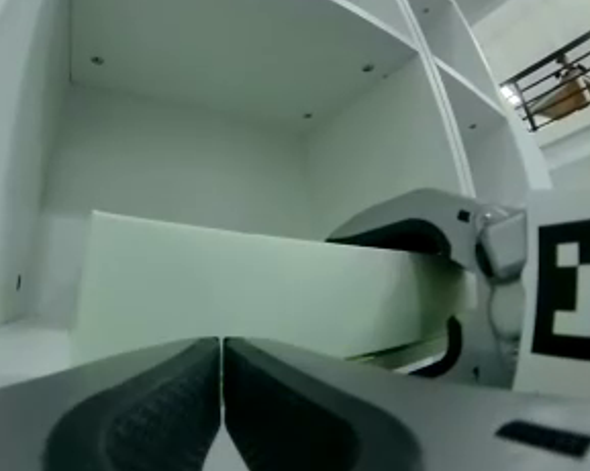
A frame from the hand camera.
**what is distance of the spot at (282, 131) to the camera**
48.8 cm

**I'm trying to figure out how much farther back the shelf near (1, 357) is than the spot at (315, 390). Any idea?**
2.2 cm

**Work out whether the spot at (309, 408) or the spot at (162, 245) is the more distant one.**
the spot at (162, 245)

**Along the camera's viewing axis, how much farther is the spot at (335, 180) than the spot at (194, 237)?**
33.4 cm

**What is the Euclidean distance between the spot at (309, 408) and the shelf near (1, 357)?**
13.5 cm

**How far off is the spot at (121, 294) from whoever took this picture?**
10.5 cm

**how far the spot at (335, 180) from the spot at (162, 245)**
36.9 cm

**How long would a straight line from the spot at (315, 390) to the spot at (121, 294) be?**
7.7 cm

